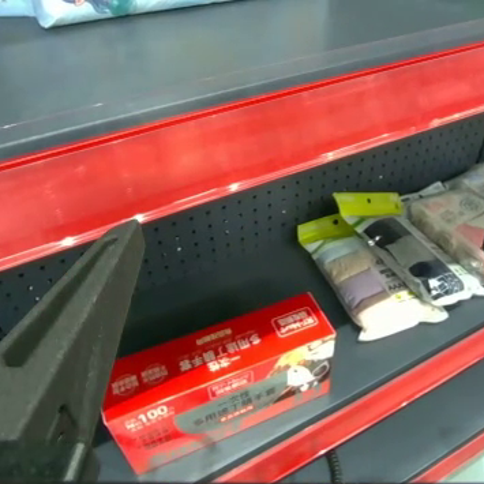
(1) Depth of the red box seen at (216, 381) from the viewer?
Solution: 44.4 cm
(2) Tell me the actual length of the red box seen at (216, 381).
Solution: 24.2 cm
